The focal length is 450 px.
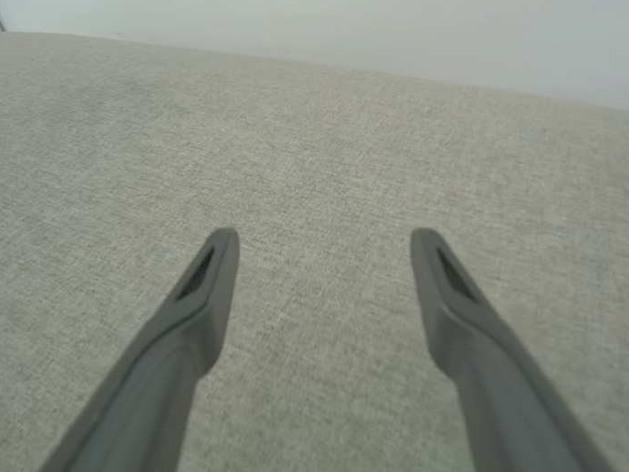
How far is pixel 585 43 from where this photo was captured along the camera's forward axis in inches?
14.63

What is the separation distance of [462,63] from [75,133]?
0.354 m

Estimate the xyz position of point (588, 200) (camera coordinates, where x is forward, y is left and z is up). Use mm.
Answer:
(184, -116, 15)

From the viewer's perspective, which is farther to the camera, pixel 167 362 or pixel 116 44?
pixel 116 44

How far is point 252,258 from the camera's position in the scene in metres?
0.170

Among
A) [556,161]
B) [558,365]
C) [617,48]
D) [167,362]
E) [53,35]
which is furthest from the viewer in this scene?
[53,35]

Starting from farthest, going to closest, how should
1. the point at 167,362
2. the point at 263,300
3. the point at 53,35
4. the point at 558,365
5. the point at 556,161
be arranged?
the point at 53,35 → the point at 556,161 → the point at 263,300 → the point at 558,365 → the point at 167,362

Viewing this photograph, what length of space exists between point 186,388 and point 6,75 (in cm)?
37.4

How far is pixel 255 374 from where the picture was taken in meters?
0.137

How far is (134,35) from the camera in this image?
60.4 centimetres

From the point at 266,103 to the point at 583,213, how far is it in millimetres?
181

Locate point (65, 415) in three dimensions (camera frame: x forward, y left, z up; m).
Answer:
(0.133, 0.074, -0.054)

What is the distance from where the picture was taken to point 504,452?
63mm

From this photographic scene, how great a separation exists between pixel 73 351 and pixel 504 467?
13.7 cm

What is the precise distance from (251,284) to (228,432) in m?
0.052

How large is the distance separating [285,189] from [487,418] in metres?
0.146

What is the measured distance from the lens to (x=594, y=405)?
0.401ft

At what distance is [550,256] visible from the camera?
162 mm

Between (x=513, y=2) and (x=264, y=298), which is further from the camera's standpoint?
(x=513, y=2)

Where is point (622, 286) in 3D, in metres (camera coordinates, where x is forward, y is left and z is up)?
(0.151, -0.107, -0.018)

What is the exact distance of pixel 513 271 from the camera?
15.8 cm

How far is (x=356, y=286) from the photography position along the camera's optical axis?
15.7 centimetres

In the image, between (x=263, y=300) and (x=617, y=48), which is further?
(x=617, y=48)
